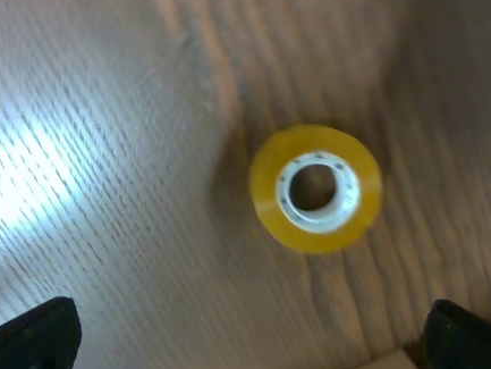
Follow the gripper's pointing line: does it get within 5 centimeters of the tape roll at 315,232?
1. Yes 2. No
1
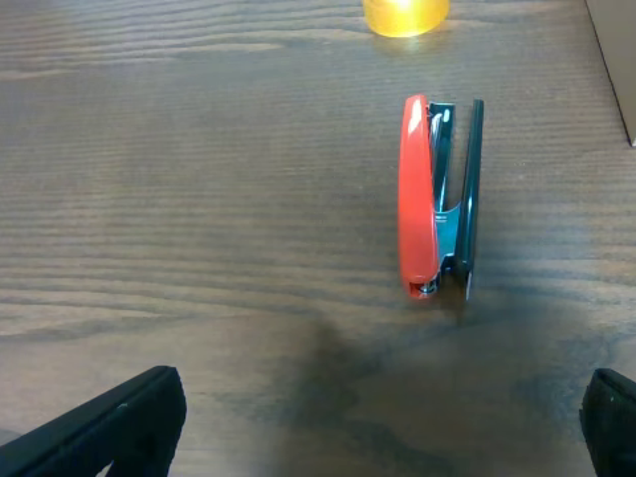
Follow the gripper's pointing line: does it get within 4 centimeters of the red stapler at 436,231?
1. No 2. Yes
2
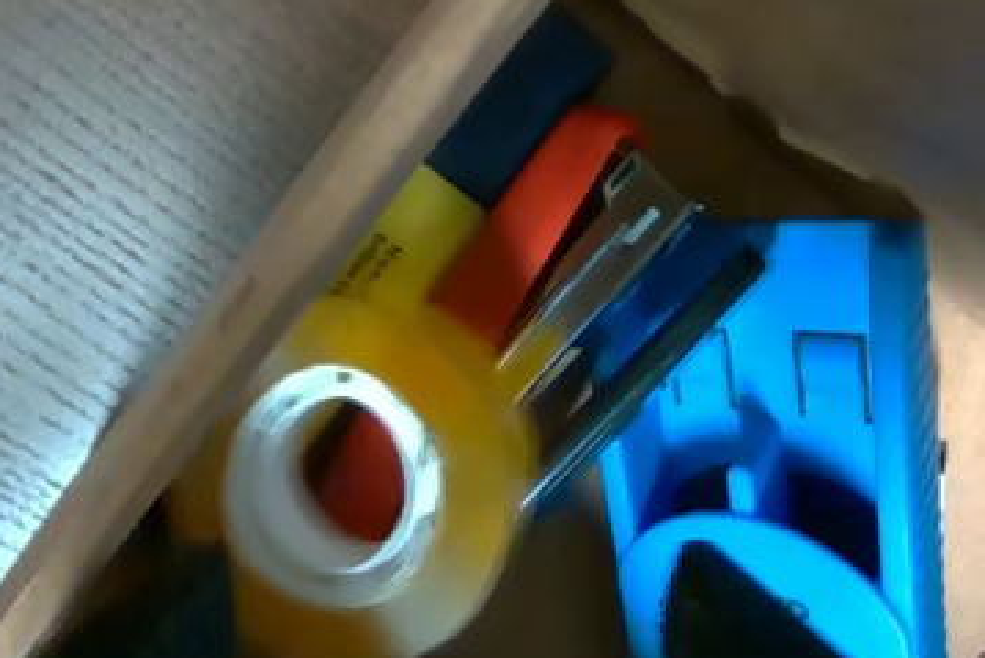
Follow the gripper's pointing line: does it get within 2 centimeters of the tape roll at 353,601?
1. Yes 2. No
2
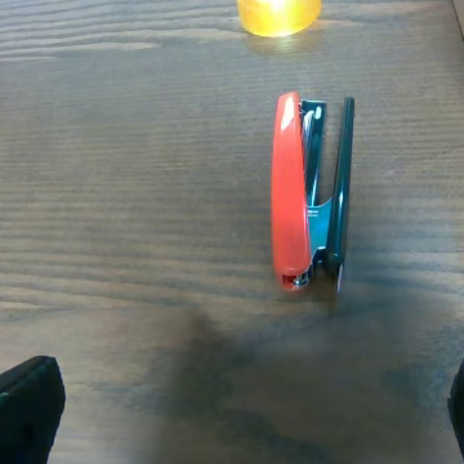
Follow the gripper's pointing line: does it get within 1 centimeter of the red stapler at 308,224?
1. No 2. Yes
1
